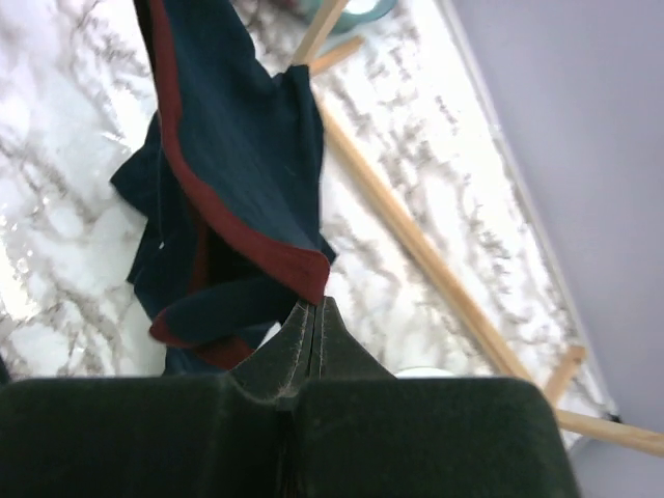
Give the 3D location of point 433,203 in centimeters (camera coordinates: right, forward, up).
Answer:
(14.5, 60.0, 7.0)

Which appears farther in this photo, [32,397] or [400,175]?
[400,175]

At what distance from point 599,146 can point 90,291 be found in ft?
2.188

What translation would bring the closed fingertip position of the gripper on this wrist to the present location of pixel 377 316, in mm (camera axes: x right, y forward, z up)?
(61, 384, -66)

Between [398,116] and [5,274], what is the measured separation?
0.511 metres

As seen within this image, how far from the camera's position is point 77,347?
0.397 m

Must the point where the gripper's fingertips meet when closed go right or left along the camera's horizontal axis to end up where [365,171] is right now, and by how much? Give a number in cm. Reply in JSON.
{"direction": "right", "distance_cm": 4.5}

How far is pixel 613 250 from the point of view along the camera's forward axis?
603mm

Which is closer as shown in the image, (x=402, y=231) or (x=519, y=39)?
(x=402, y=231)

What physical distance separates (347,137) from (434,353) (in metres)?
0.313

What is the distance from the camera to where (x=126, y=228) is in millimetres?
430

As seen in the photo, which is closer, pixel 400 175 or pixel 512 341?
pixel 400 175

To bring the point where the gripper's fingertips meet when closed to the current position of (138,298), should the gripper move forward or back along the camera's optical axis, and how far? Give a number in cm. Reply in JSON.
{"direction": "forward", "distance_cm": 25.4}

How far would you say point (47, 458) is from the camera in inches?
1.21

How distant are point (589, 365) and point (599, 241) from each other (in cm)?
22.2

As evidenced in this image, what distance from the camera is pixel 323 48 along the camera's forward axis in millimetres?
560

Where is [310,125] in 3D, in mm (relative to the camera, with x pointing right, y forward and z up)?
(-24, 397, 123)

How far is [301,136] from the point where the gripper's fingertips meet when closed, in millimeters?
275

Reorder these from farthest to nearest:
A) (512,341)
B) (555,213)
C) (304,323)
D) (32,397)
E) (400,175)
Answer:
(555,213), (512,341), (400,175), (304,323), (32,397)

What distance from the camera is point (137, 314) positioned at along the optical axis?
0.422m

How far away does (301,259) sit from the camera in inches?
5.93

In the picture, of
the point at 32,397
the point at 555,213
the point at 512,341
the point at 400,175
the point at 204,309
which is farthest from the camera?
the point at 555,213

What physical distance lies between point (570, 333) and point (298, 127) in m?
0.576

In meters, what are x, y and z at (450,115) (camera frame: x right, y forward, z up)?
(0.183, 0.641, 0.214)

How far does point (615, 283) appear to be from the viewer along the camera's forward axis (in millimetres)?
619

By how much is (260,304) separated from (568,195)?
0.607 metres

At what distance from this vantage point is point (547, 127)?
62.0cm
